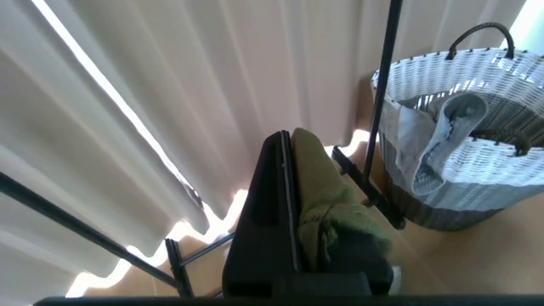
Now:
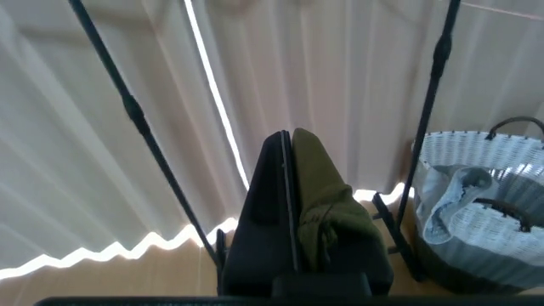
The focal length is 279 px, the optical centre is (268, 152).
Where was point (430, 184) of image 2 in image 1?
[406, 126]
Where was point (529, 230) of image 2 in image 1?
[525, 153]
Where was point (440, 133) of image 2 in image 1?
[398, 63]
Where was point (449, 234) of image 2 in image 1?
[441, 180]
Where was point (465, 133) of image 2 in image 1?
[424, 56]
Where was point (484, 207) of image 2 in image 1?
[474, 139]
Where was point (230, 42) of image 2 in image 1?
out of view
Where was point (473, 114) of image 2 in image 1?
[423, 34]
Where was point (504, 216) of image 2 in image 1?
[496, 144]
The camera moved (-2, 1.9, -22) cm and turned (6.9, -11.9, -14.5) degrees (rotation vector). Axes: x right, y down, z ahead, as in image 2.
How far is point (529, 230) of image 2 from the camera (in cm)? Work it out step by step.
Same point in image 1: (525, 153)
Lens distortion: small
Without the rotation = (525, 153) rotated by (-6.9, 11.9, 14.5) degrees = (652, 284)
Shift in x = 652 − 529 = 123 px
Pixels from centre = 652 − 268 = 384 px
Depth = (focal length × move right − pixels from centre × move ahead) / shift = (279 × (-2) − 384 × (-22)) / 123 = (-558 − (-8448)) / 123 = 7890 / 123 = 64.1 cm
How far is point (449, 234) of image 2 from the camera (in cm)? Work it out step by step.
Same point in image 1: (441, 180)
Lens distortion: small
Without the rotation = (441, 180) rotated by (-6.9, 11.9, 14.5) degrees = (521, 282)
Shift in x = 521 − 449 = 72 px
Pixels from centre = 521 − 268 = 253 px
Depth = (focal length × move right − pixels from centre × move ahead) / shift = (279 × (-2) − 253 × (-22)) / 72 = (-558 − (-5566)) / 72 = 5008 / 72 = 69.6 cm
